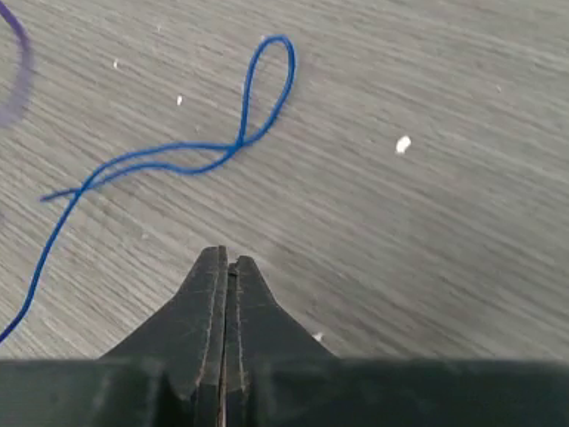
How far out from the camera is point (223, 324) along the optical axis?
97mm

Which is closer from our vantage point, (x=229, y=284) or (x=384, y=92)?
(x=229, y=284)

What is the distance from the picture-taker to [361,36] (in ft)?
0.60

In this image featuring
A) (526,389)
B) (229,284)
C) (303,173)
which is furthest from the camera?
(303,173)

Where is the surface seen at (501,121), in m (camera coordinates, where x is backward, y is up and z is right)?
(-0.164, 0.025, 0.060)

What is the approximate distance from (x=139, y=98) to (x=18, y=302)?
91 mm

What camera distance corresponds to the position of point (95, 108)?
21.5 cm

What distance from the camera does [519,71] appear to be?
165 millimetres

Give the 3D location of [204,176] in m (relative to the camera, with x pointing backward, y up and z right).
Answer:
(-0.194, 0.013, -0.027)

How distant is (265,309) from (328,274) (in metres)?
0.07

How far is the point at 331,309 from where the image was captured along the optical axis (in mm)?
172

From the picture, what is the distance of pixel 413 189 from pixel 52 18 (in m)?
0.16

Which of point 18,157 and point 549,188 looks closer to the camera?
point 549,188

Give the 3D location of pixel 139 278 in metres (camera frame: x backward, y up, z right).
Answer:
(-0.197, -0.022, -0.050)

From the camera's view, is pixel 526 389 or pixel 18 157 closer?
pixel 526 389

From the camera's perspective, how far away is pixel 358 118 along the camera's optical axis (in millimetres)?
179

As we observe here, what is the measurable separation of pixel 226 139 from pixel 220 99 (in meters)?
0.01

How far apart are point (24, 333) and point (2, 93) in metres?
0.10

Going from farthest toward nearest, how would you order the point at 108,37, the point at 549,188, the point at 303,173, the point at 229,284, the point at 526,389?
the point at 108,37, the point at 303,173, the point at 549,188, the point at 229,284, the point at 526,389

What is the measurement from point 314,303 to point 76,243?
0.307 feet

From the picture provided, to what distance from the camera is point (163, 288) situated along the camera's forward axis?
0.19m

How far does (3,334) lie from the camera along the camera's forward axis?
0.21 meters

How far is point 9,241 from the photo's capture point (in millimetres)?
220
